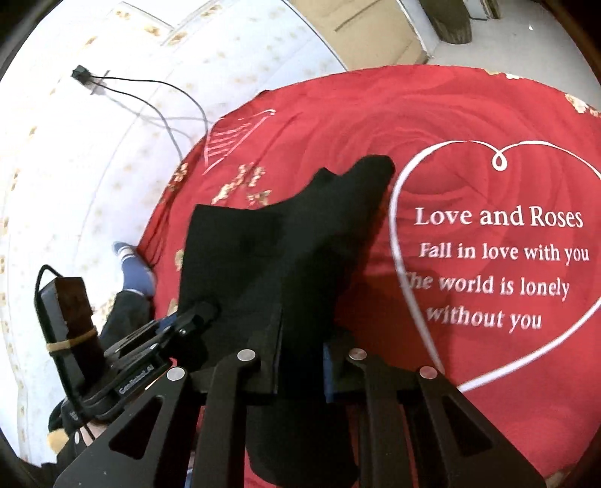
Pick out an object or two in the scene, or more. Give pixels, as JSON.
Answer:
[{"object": "white heart", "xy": [499, 161]}]

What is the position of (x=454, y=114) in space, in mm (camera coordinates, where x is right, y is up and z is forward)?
(154, 136, 158)

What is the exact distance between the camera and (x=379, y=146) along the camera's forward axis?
0.665 ft

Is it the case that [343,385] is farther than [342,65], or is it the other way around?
[342,65]

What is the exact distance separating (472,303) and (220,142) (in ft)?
1.93

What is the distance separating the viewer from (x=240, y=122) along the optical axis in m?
0.51

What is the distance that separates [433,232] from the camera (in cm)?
14.8

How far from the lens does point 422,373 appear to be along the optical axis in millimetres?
67

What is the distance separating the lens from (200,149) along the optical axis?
1.786 feet

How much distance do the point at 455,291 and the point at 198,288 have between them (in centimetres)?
20.4

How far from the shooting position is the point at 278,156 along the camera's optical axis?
1.035ft

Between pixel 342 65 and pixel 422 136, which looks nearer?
pixel 422 136

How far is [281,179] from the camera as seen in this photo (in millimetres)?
291

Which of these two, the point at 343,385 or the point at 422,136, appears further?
the point at 422,136

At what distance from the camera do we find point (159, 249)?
0.54 metres

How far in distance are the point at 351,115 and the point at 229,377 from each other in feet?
0.97

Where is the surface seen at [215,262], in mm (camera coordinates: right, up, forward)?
(-74, -9, 195)

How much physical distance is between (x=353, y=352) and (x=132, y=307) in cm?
52.8
